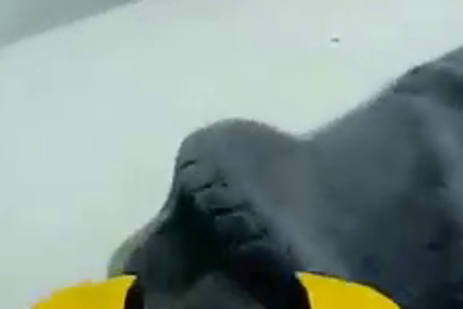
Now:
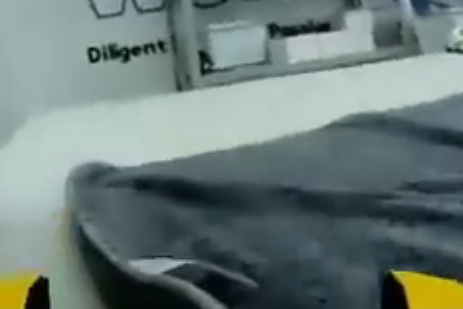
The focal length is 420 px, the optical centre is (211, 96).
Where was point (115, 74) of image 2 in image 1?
out of view
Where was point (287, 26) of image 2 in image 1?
out of view
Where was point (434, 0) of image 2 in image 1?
out of view
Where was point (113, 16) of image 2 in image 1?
out of view
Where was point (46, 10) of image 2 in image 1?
out of view
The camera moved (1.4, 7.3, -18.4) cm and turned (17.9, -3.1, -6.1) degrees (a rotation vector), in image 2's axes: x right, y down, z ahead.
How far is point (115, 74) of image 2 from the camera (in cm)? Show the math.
Match in image 1: out of view, so can't triangulate
Depth by eye ~ 278.6 cm
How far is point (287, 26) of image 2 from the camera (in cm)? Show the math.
Match in image 1: out of view, so can't triangulate
Depth by eye ~ 306.3 cm
